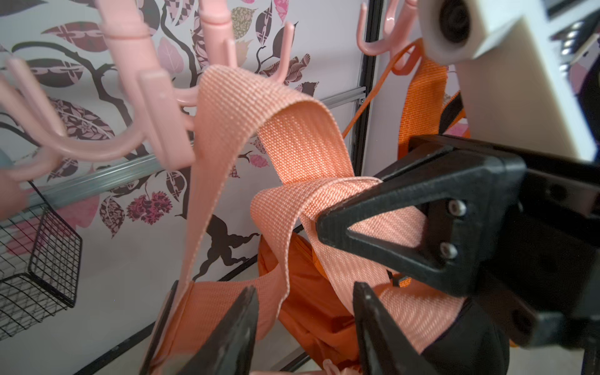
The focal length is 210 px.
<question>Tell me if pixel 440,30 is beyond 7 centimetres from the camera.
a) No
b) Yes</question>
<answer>b</answer>
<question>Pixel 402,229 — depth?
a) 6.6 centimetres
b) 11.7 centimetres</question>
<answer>b</answer>
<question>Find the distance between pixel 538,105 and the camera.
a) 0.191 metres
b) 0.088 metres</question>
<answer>b</answer>
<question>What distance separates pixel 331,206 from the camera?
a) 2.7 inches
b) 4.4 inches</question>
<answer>b</answer>
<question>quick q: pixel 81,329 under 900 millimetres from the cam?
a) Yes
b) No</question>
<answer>a</answer>
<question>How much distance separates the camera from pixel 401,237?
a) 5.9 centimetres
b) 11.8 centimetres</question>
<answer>b</answer>
